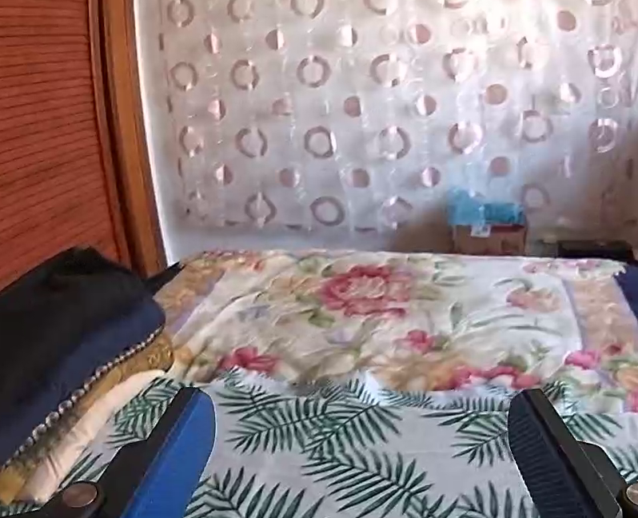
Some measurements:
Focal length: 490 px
At which pixel can you see a floral quilt, and how far away, in m?
Answer: (404, 313), 1.2m
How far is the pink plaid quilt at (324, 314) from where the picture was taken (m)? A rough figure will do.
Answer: Not in this picture.
Check whether the surface at (578, 24) lies at a greater depth than the surface at (144, 57). Answer yes or no.
Answer: No.
